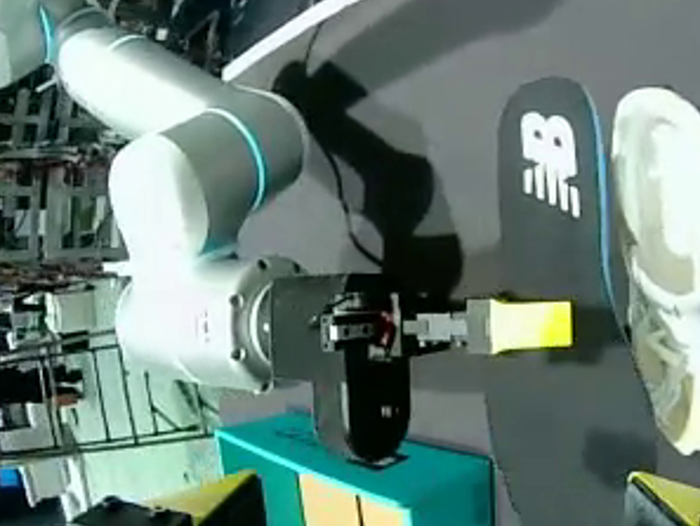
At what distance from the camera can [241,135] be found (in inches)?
15.11

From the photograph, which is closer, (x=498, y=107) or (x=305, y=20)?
(x=498, y=107)

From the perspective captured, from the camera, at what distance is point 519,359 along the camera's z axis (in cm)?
24.0

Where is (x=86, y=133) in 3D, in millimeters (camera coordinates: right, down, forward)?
(-1269, -610, 2063)

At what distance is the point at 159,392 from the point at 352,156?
3.149 metres

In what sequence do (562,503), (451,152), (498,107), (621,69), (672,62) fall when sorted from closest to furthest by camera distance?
(562,503), (672,62), (621,69), (498,107), (451,152)

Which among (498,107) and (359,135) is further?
(359,135)

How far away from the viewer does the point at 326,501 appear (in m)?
0.700

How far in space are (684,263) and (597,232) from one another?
11.0 cm

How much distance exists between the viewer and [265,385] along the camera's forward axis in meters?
0.339

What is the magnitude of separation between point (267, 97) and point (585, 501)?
1.282 feet

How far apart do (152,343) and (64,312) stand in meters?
4.705

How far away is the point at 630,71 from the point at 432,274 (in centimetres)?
30.4

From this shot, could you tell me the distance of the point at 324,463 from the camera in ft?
1.722

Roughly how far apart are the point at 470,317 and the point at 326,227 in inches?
18.73

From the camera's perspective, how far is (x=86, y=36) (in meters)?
0.464

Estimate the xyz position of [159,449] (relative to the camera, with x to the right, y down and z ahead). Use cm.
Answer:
(-154.5, 137.2, 349.7)

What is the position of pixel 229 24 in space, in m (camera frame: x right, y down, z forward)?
(-0.748, -1.348, 2.588)

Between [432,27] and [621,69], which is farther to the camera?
[432,27]

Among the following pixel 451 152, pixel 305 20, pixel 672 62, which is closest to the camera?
pixel 672 62

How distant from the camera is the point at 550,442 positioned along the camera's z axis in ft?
0.734

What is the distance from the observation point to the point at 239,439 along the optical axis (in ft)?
2.047

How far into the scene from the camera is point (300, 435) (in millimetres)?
631
